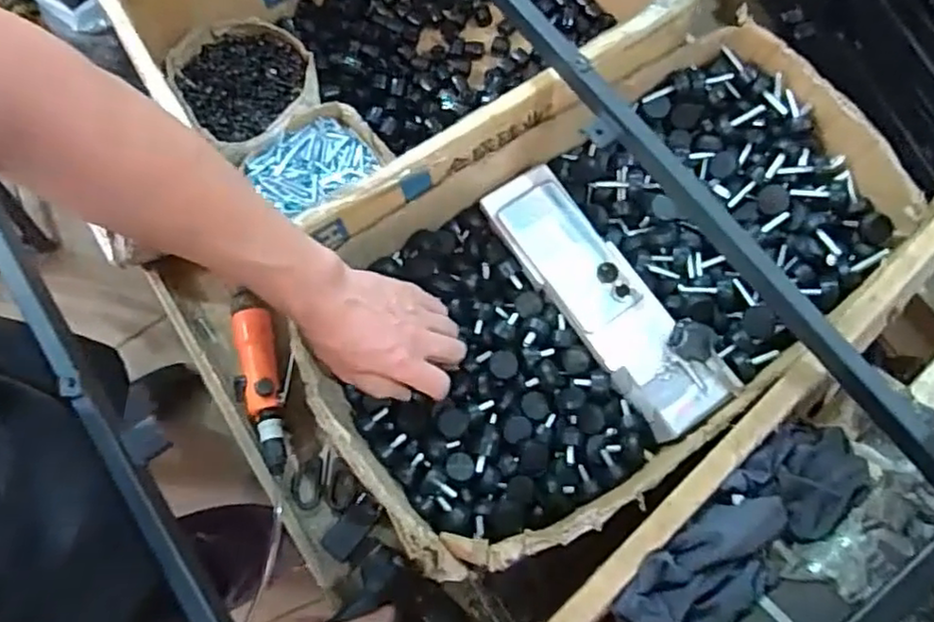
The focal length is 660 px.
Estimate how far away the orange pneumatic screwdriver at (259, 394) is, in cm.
72.0
